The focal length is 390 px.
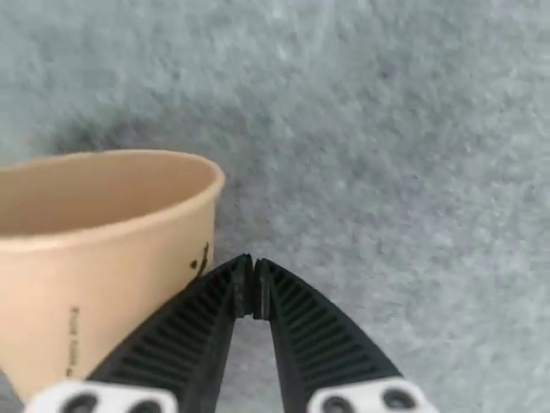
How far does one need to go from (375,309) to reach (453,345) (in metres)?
0.05

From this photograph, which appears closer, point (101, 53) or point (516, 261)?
point (101, 53)

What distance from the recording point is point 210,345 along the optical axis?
3.67 inches

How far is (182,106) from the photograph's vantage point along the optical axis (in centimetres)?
14.8

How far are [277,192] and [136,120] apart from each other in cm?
6.2

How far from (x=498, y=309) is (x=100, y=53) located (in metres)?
0.22

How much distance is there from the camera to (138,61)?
141 mm

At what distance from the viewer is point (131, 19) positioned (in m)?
0.13

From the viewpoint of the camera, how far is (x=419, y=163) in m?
0.17

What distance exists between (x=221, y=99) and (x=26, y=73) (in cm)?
6.5

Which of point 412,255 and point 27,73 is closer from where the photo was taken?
point 27,73

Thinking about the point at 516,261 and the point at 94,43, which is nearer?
the point at 94,43

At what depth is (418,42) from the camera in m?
0.16

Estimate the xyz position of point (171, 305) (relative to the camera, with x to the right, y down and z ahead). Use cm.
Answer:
(-2.7, 2.7, 10.5)

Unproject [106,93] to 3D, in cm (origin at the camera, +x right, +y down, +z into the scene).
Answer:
(-5.8, -3.9, 14.0)

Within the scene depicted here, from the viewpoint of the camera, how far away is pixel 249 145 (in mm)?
154

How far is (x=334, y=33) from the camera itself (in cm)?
15.2

